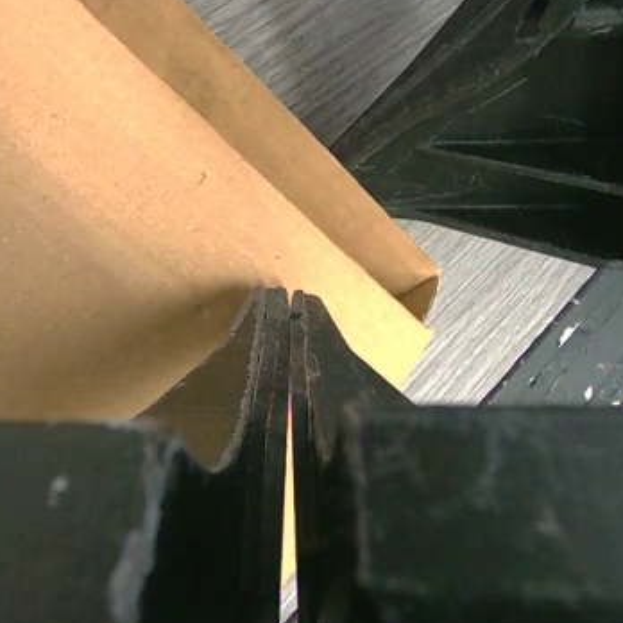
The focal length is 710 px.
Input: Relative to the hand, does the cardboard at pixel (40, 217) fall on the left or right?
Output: left
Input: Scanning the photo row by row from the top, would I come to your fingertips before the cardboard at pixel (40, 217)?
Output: no
